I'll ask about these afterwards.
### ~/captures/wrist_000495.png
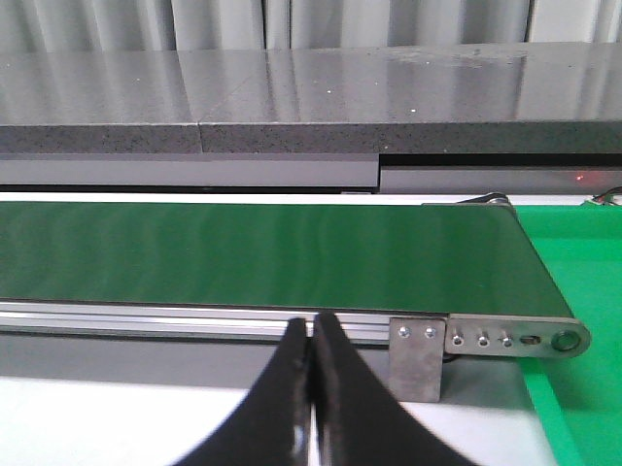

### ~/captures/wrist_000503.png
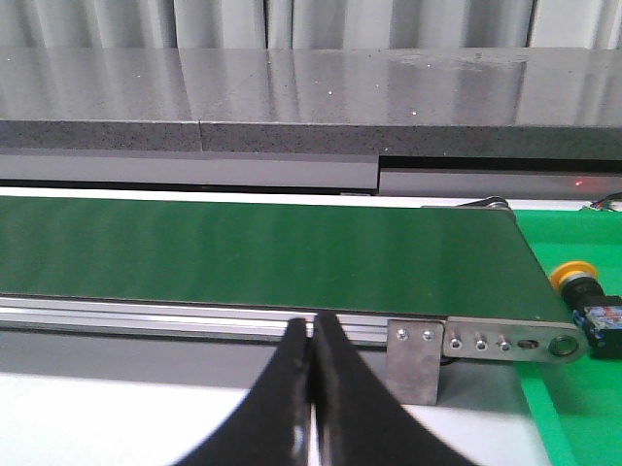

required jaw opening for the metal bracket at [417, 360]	3.3 cm
